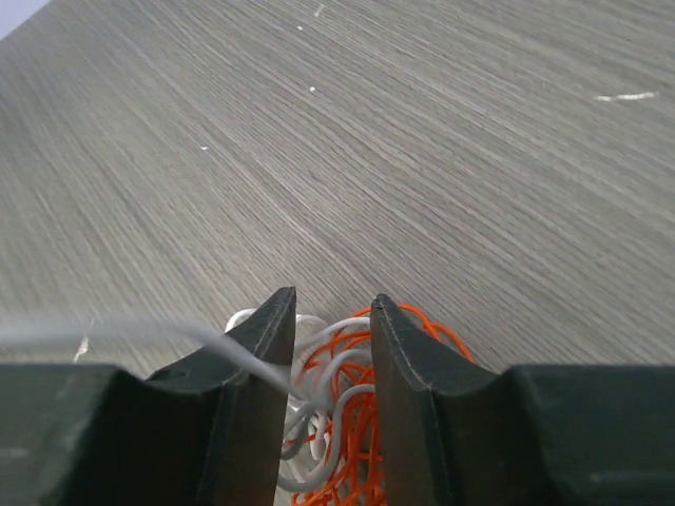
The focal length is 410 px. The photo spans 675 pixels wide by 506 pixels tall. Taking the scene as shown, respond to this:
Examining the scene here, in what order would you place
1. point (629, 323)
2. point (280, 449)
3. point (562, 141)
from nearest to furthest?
point (280, 449) < point (629, 323) < point (562, 141)

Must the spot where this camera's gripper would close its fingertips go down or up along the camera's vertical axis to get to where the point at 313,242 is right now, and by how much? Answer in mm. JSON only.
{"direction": "up", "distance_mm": 23}

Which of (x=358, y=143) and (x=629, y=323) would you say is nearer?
(x=629, y=323)

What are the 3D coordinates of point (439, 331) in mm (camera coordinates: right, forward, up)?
(41, 170, -32)

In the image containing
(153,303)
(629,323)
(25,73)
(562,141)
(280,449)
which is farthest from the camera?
(25,73)

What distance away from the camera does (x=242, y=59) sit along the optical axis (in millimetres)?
267

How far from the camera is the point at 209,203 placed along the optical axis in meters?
0.23

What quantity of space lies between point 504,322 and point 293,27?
22.3 cm

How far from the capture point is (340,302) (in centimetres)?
18.6

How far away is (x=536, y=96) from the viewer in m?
0.20

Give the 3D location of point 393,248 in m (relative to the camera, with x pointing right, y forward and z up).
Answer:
(0.025, 0.189, 0.002)

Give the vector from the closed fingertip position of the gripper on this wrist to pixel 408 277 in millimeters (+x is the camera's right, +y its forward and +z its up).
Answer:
(33, 33, 7)

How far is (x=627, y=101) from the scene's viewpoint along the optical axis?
0.19m

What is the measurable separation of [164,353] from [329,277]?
88 mm

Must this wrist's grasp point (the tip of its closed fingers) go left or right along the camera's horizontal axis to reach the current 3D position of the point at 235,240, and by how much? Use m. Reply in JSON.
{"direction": "left", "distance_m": 0.050}

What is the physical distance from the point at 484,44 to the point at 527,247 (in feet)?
0.39

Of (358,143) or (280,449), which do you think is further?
(358,143)

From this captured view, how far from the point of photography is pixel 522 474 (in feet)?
0.11

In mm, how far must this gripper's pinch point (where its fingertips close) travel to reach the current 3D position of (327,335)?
34

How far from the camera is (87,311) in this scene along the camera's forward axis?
0.22 m

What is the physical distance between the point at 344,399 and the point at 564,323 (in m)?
0.09

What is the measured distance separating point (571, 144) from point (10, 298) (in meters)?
0.31

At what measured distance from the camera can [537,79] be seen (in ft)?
0.67

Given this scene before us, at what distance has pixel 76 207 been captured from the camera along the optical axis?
0.25m

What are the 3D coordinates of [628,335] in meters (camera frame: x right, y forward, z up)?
(0.108, 0.152, -0.031)

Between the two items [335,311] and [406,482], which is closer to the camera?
[406,482]

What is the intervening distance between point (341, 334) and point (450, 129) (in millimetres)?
116
